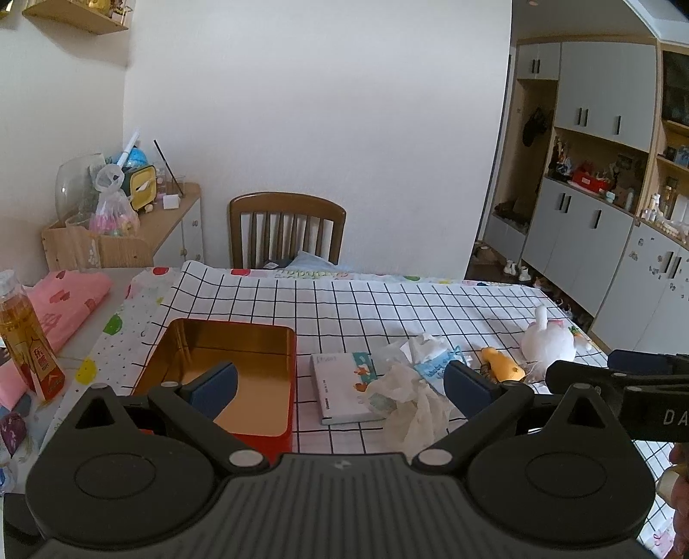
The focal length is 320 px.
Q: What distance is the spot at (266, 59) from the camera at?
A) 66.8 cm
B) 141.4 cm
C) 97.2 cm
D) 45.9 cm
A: C)
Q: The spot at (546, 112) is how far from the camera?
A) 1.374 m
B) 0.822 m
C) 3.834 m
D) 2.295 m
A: D)
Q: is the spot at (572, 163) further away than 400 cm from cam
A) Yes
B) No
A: B)
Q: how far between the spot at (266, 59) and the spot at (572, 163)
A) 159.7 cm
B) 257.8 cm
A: B)
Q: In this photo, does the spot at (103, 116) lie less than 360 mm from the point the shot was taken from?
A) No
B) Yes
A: A)
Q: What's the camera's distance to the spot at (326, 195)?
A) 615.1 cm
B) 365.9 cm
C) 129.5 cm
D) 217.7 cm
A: C)
